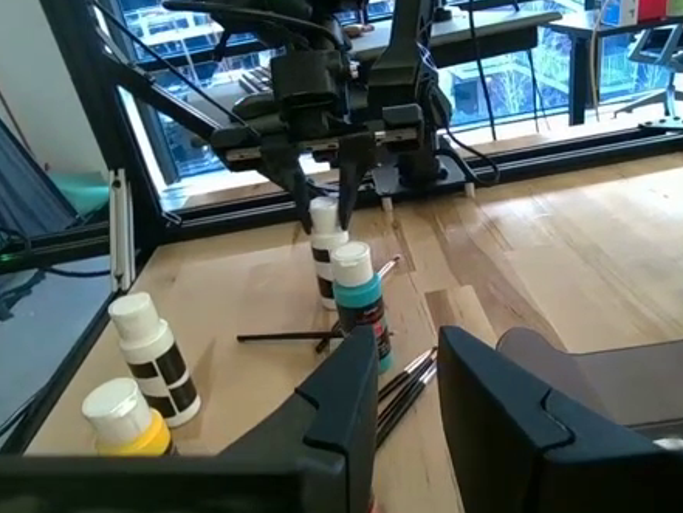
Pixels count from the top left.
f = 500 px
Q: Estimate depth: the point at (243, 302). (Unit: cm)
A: about 50.7 cm
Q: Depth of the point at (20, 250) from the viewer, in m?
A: about 0.699 m
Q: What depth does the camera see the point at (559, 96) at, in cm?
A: about 318.2 cm
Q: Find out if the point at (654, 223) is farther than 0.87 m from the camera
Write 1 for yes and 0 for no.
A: 0
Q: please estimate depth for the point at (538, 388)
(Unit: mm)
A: about 72 mm
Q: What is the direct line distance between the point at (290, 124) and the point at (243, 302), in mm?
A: about 184 mm
